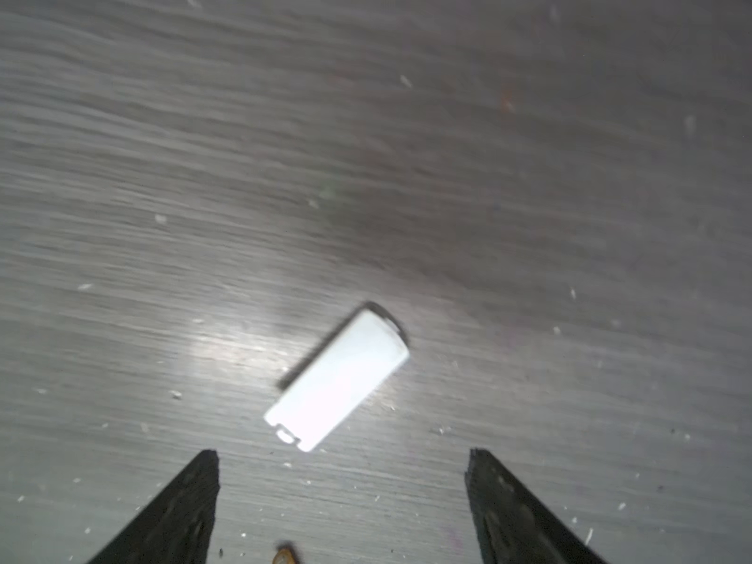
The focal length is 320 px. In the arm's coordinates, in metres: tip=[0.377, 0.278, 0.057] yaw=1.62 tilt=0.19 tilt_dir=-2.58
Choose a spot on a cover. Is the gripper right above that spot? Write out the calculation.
Cover: pixel (336, 376)
Where the gripper would land: (350, 392)
Offset right in the picture ≈ -0.005 m
Offset up in the picture ≈ 0.006 m
Picture right, in the arm's axes = (cos(yaw), sin(yaw)) = (cos(1.62), sin(1.62)) = (-0.049, 0.999)
Picture up, in the arm's axes = (-sin(yaw), cos(yaw)) = (-0.999, -0.049)
Move = offset right · picture right + offset up · picture up = -0.005 · (-0.049, 0.999) + 0.006 · (-0.999, -0.049) = (-0.006, -0.005) m
Target = tip + move = (0.377, 0.278) + (-0.006, -0.005) = (0.371, 0.273) m
Length of the move = √((-0.006)² + (-0.005)²) = 0.008 m
Lined up (within 0.02 m)? 0.008 < 0.02, so yes
